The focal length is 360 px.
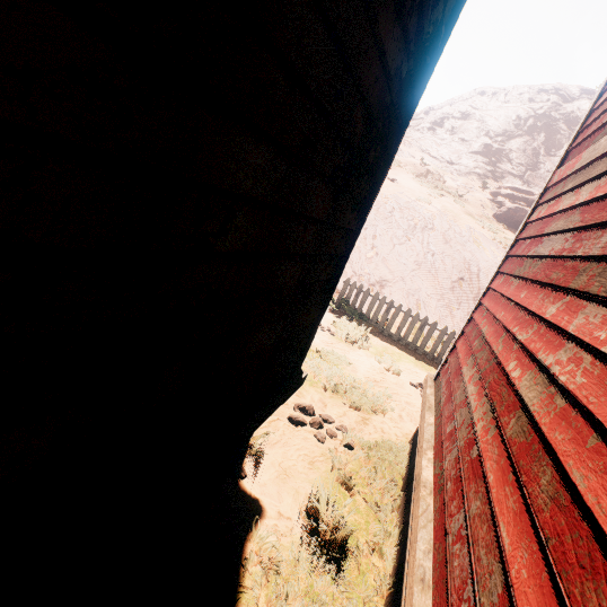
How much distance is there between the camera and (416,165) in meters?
26.4

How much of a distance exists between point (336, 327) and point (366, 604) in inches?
262

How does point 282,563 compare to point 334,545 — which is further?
point 334,545

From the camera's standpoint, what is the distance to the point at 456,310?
1277cm

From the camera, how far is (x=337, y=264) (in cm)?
305

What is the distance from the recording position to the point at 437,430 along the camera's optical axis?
3.50 m

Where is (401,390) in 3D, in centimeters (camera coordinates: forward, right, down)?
(703, 190, 171)

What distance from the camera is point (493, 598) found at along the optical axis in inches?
53.7

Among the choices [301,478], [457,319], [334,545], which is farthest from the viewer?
[457,319]

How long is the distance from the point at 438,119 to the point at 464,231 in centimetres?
2666

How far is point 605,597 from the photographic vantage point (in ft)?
3.07

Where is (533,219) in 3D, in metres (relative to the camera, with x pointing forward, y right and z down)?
(4.14, 2.60, -0.95)

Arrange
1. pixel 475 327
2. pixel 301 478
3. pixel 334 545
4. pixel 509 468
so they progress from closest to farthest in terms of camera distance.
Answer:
pixel 509 468 → pixel 334 545 → pixel 301 478 → pixel 475 327

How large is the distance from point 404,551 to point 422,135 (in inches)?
1461

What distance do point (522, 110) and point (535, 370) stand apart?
141 ft

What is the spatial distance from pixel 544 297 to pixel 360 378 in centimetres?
427

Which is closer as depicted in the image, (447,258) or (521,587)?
(521,587)

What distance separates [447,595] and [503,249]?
661 inches

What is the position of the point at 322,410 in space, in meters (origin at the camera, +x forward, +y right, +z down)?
(5.21, 0.27, 1.55)

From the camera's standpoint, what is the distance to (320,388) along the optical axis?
5768 mm

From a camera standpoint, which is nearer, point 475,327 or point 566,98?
point 475,327

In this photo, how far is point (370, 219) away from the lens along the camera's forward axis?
14712mm

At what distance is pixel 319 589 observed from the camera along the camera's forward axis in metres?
2.67
